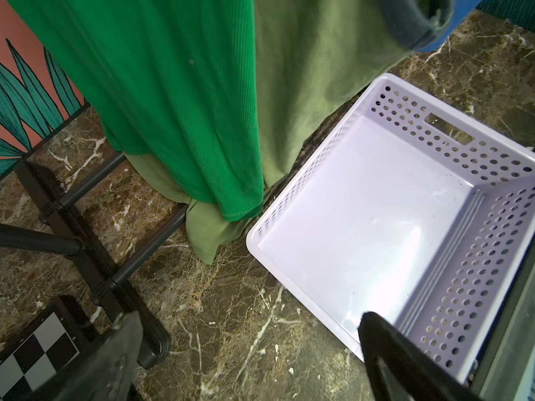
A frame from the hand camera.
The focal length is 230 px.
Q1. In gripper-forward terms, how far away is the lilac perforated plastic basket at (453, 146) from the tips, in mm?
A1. about 285 mm

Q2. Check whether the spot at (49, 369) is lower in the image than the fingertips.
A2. yes

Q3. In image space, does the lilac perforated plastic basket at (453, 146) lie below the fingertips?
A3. no

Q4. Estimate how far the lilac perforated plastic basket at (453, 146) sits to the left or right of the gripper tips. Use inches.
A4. 12.8 in to the right

